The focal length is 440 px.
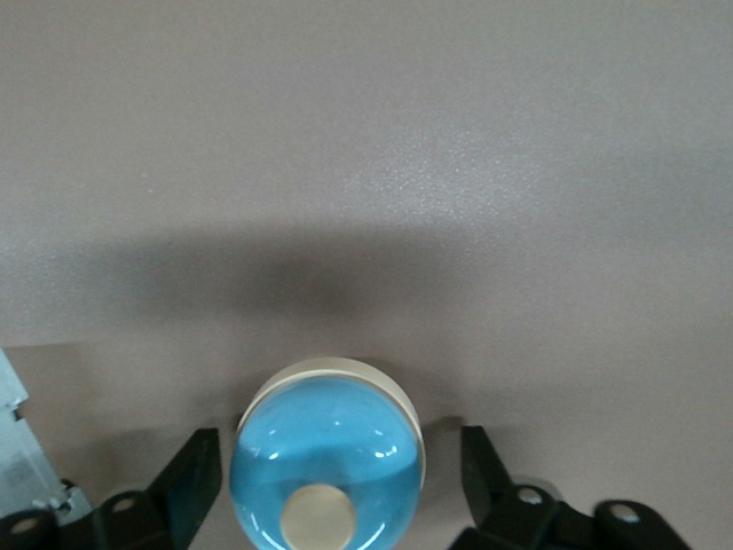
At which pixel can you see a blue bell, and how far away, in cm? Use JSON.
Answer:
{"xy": [325, 460], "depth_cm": 12.2}

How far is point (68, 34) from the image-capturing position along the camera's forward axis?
0.139m

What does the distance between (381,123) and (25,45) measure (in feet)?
0.377

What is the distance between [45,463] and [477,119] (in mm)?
188

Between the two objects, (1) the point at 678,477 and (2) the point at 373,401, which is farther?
(1) the point at 678,477

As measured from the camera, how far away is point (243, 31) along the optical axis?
13.9 centimetres

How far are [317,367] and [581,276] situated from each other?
3.64 inches

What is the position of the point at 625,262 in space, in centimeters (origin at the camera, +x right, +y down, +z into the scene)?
(8.6, -0.5, 14.7)

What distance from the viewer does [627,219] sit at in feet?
0.477

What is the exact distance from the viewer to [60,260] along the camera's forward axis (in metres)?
0.146

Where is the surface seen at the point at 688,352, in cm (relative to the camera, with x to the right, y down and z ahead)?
(10.9, 2.6, 15.0)

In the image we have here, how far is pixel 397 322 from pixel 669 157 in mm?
104

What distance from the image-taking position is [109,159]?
0.469ft

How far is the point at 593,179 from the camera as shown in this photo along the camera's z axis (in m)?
0.144

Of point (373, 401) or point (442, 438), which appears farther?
point (442, 438)

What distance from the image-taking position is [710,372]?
0.151 m

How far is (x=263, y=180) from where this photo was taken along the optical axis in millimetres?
144
